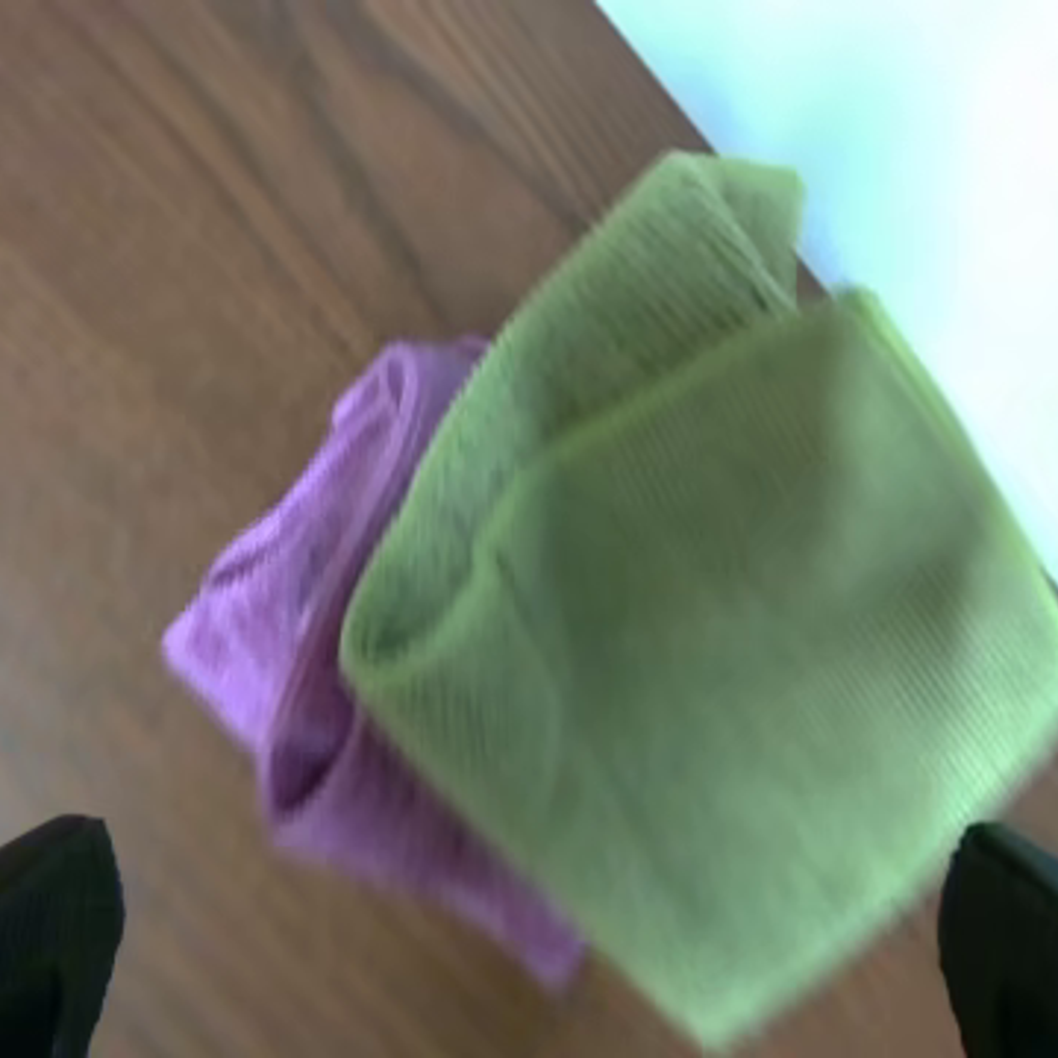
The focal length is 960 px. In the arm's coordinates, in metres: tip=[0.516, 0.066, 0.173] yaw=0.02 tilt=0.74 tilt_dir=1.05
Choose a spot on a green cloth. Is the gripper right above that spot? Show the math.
Green cloth: pixel (712, 659)
Going straight down, the gripper lands at: (234, 749)
Offset right in the image ≈ 0.082 m
Offset up in the image ≈ 0.023 m
Image right, in the arm's axes = (cos(yaw), sin(yaw)) = (cos(0.02), sin(0.02)) = (1.000, 0.020)
Image up, in the arm's axes = (-sin(yaw), cos(yaw)) = (-0.020, 1.000)
Move = offset right · image right + offset up · image up = 0.082 · (1.000, 0.020) + 0.023 · (-0.020, 1.000) = (0.082, 0.025) m
Goal = tip + move = (0.516, 0.066) + (0.082, 0.025) = (0.598, 0.091) m
Distance to move = √(0.082² + 0.025²) = 0.086 m
Lined up (within 0.02 m)? 0.086 ≥ 0.02, so no
